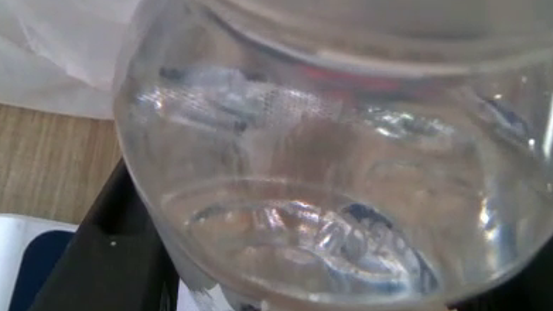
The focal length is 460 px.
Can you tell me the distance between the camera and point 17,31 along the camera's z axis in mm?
201

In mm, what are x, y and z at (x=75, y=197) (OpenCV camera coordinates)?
(-105, 22, 238)

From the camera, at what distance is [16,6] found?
7.49 inches

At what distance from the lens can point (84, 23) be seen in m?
0.188

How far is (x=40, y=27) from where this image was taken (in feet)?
0.655

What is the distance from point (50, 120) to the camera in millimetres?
234

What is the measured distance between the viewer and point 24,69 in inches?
8.30

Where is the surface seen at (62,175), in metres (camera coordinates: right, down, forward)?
(-0.111, 0.010, 0.235)

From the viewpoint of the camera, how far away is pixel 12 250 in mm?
161

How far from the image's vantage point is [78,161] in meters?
0.242

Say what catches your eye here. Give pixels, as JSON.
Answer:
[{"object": "bottle", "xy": [361, 147]}]

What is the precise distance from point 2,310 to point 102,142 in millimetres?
116
